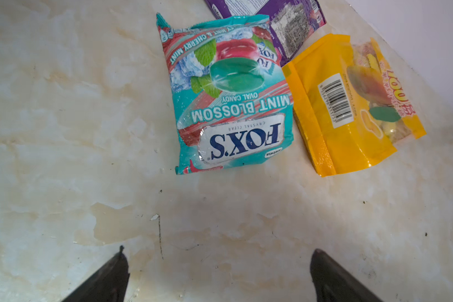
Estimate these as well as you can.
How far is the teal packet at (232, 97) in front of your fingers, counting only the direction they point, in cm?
11.7
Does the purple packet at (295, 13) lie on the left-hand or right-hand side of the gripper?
right
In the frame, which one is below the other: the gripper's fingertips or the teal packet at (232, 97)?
the gripper's fingertips
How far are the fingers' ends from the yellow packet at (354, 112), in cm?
19.3
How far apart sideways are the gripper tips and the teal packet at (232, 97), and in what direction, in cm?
right by 1.6
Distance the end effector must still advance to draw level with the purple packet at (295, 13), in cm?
23.6
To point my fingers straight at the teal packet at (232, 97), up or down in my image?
up
